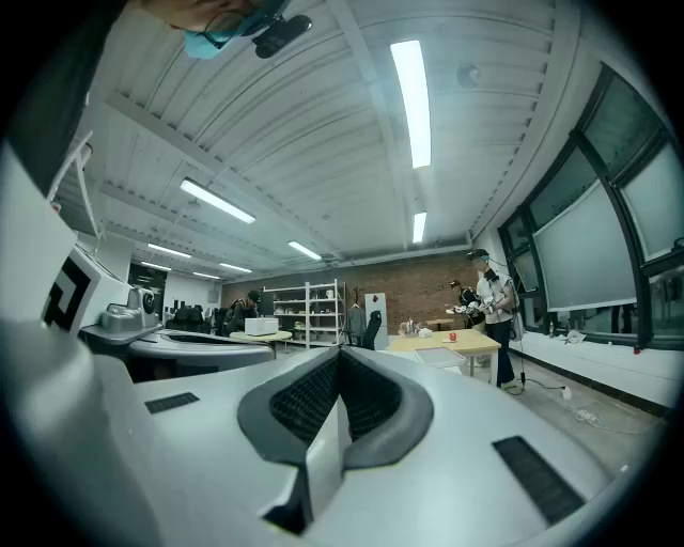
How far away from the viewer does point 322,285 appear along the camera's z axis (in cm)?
461.9

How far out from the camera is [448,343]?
1.28m

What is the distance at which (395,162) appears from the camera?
1.60 meters

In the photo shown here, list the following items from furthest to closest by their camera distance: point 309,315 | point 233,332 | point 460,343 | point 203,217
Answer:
point 309,315
point 203,217
point 233,332
point 460,343

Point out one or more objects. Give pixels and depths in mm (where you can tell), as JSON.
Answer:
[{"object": "wooden table", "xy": [445, 342], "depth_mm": 1325}, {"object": "person", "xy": [494, 301]}]

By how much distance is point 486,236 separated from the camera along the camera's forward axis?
2875mm

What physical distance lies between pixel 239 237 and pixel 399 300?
4486mm

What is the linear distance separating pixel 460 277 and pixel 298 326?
15.756ft

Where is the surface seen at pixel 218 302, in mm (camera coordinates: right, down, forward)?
(-5267, 1432, 5843)

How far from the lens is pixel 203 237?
335.4 centimetres

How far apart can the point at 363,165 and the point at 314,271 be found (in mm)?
4194

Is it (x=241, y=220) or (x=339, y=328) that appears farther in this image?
(x=339, y=328)

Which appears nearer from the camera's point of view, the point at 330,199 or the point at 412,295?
the point at 330,199

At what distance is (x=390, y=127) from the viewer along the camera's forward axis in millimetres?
1190

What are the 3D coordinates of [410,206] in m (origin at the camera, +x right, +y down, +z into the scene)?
(1.250, -1.142, 2.710)

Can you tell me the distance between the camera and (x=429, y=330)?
67.62 inches

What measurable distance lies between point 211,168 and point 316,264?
400.3 centimetres

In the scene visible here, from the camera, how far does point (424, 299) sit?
4012 millimetres
